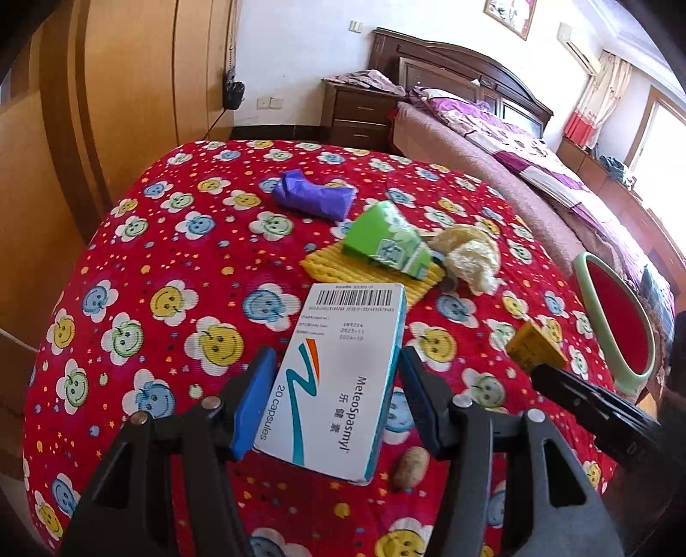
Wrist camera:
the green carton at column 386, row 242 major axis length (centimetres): 6
